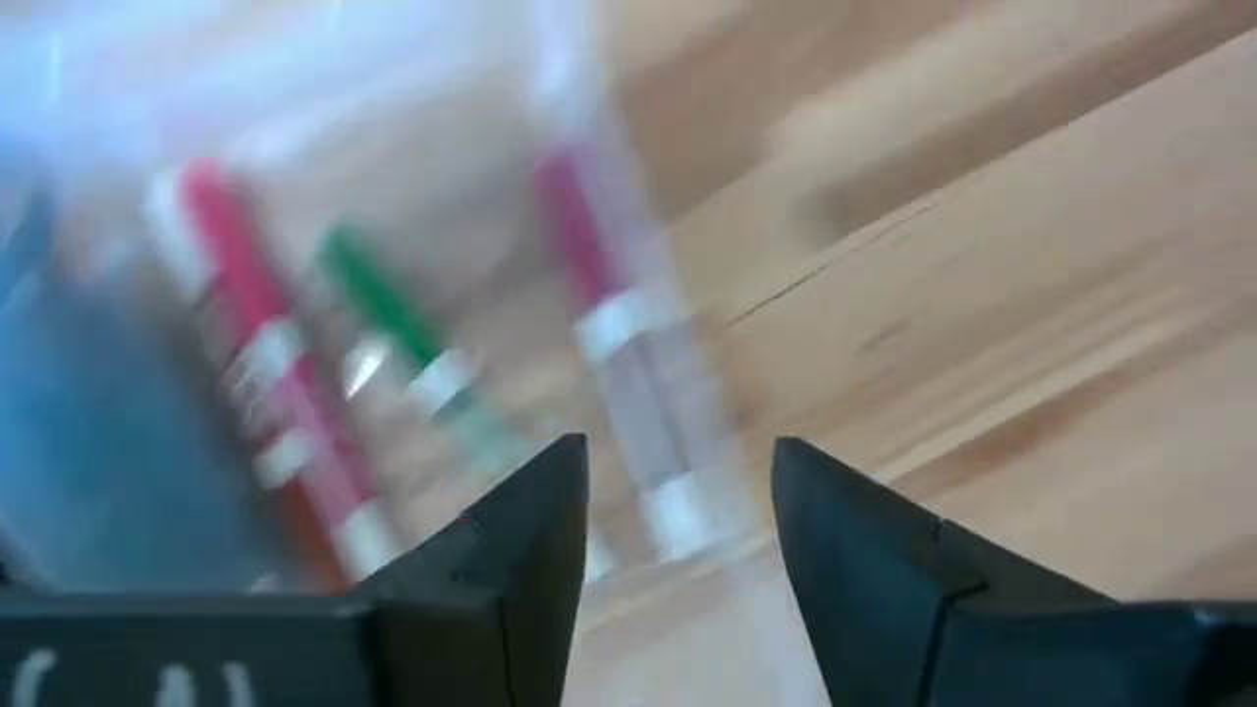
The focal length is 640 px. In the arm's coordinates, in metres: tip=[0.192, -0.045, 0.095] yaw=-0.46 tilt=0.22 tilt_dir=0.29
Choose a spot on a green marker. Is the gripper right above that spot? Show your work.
Green marker: at (442, 385)
Spot straight below the gripper: (617, 359)
Offset right in the image: about -0.056 m
Offset up in the image: about -0.007 m
Image right, in the arm's axes = (cos(yaw), sin(yaw)) = (cos(-0.46), sin(-0.46)) = (0.896, -0.444)
Image up, in the arm's axes = (-sin(yaw), cos(yaw)) = (0.444, 0.896)
Move = offset right * image right + offset up * image up = -0.056 * (0.896, -0.444) + (-0.007) * (0.444, 0.896) = (-0.053, 0.019) m
Target = tip + move = (0.192, -0.045) + (-0.053, 0.019) = (0.139, -0.026) m
Length of the move = sqrt((-0.053)^2 + 0.019^2) = 0.056 m
Lined up (within 0.02 m)? 0.056 >= 0.02, so no
